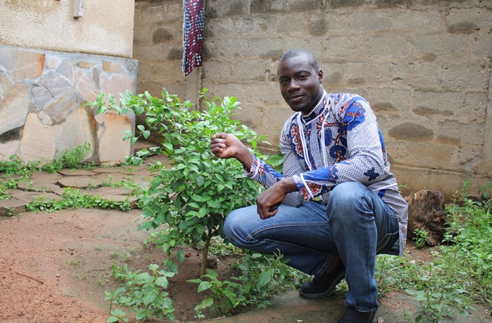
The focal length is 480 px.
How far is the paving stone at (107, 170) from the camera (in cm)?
525.0
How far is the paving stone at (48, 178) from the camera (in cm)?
459.4
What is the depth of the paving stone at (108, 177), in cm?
485.2
